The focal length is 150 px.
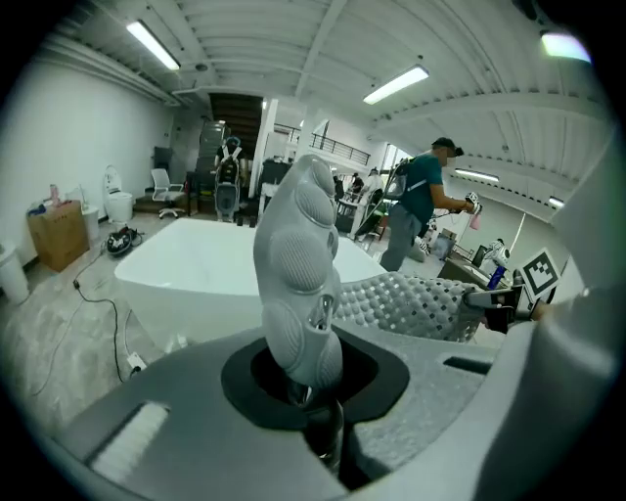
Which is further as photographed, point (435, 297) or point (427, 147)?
point (427, 147)

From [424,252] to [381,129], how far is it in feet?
10.623

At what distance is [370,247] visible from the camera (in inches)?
131.48

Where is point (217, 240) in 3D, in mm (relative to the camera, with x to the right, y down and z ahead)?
(-560, -55, 774)

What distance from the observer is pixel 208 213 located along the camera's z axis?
275.6 cm

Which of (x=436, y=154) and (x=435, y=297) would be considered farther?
(x=436, y=154)

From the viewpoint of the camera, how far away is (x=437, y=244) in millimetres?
4237

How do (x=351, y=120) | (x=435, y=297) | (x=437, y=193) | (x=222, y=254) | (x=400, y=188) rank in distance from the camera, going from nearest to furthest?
(x=435, y=297)
(x=222, y=254)
(x=437, y=193)
(x=400, y=188)
(x=351, y=120)

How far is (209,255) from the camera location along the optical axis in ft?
2.033

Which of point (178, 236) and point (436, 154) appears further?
point (436, 154)

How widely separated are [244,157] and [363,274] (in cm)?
243.7

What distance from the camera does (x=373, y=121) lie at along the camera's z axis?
2.763m

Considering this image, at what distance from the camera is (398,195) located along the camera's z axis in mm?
1094

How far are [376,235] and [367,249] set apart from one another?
1475 mm

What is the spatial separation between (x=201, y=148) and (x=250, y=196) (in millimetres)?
1587

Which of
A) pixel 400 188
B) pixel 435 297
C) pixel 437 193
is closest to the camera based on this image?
pixel 435 297

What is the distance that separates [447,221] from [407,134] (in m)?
3.427

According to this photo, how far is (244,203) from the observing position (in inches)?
111.52

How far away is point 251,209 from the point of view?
115.47 inches

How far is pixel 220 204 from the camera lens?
6.579 feet

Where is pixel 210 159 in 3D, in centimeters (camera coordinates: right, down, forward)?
(-223.2, -197.5, 253.1)

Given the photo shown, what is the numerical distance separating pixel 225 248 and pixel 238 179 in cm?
183.3

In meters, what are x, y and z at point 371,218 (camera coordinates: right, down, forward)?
(0.520, -0.278, 1.263)
